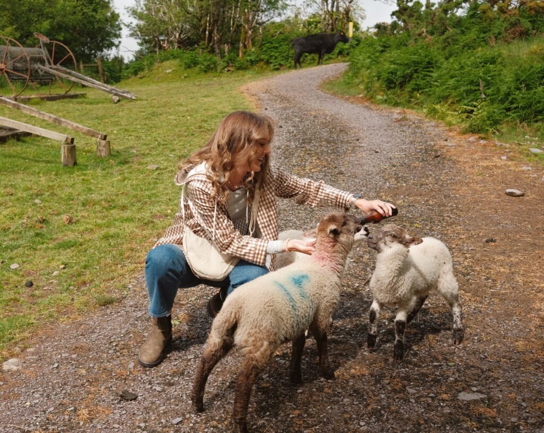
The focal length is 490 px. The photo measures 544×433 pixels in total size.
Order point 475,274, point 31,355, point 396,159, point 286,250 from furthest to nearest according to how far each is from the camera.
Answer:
point 396,159 → point 475,274 → point 31,355 → point 286,250

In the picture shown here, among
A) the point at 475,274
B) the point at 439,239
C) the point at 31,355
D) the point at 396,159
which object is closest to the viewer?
the point at 31,355

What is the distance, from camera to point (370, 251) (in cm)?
588

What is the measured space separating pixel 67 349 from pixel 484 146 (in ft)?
29.8

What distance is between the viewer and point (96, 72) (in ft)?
95.9

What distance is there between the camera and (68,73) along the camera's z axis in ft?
74.1

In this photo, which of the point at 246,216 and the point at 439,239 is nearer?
the point at 246,216

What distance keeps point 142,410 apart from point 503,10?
56.8 feet

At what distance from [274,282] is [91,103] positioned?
17.9m

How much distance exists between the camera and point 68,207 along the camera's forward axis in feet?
25.7

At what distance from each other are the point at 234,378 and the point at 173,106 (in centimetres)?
1472

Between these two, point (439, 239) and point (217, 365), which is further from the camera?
point (439, 239)

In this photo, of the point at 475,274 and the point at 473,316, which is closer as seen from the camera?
the point at 473,316

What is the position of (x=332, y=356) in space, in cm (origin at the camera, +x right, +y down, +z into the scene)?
(47, 108, 380)

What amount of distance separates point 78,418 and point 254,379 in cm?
128

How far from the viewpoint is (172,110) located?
53.2 ft

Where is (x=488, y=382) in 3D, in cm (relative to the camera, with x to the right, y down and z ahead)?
(151, 115, 342)

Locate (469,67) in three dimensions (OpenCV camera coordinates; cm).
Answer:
(515, -387, 1283)

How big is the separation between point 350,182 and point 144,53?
102ft

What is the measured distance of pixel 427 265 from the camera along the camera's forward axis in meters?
3.99

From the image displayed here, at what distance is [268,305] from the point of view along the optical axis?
9.45 ft

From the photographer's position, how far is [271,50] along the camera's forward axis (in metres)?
27.6

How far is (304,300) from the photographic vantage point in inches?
122
